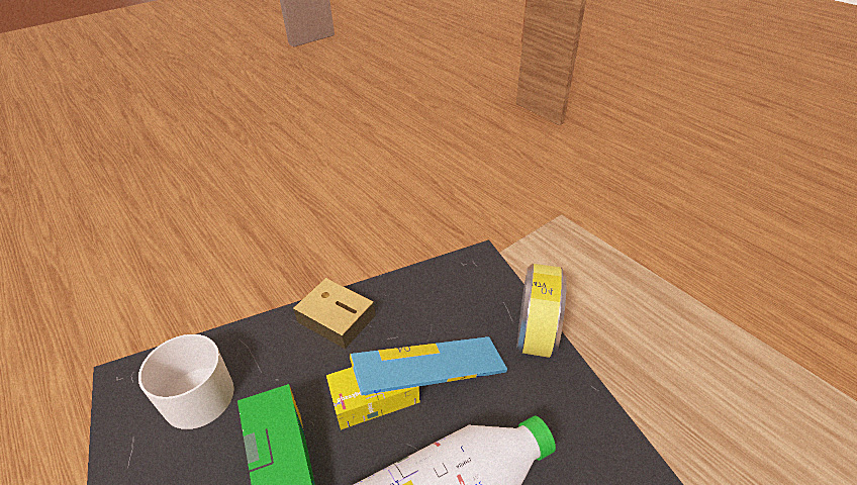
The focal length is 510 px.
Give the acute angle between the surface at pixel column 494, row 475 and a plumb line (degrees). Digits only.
56
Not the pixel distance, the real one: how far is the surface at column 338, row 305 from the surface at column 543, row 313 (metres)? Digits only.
0.205
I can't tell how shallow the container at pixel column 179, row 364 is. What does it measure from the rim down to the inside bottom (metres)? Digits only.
0.049
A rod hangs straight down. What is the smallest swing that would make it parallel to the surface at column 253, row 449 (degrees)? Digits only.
77
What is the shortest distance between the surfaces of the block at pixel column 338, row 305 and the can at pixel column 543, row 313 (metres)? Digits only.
0.148
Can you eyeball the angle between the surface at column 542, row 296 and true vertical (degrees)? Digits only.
65
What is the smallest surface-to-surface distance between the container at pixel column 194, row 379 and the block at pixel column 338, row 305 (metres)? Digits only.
0.082
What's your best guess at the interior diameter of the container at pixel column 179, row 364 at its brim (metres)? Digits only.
0.061
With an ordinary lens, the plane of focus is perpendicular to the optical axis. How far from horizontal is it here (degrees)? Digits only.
47
